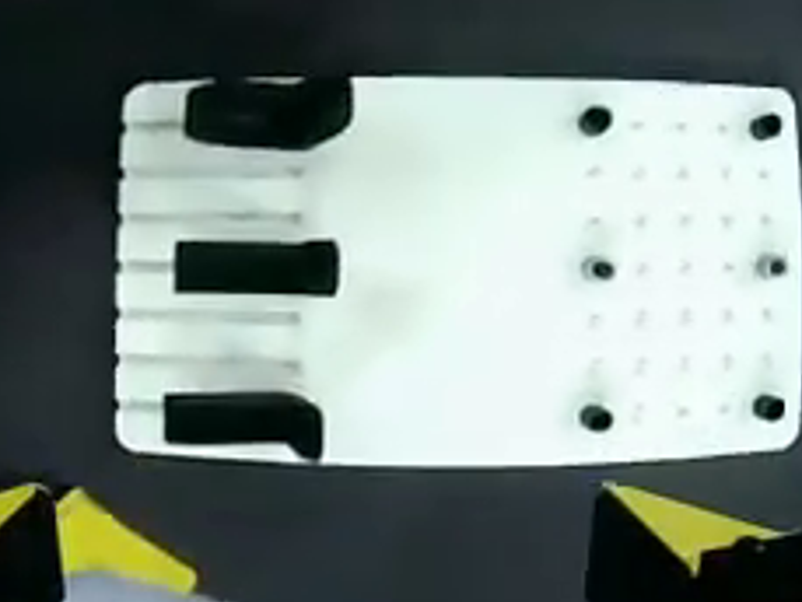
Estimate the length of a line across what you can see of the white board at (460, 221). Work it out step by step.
Real size ≈ 15.8 cm
Edge pixels: (460, 78), (460, 467)
Size in pixels = 467 − 78 = 389 px
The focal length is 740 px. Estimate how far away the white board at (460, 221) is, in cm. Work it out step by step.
Depth = focal length × real size ÷ size in pixels = 740 × 15.8 ÷ 389 = 30.1 cm
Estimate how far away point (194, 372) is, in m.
0.30
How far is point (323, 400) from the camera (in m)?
0.29
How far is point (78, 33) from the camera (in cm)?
32.3
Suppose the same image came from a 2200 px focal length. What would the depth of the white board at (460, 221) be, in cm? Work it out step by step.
Depth = focal length × real size ÷ size in pixels = 2200 × 15.8 ÷ 389 = 89.4 cm
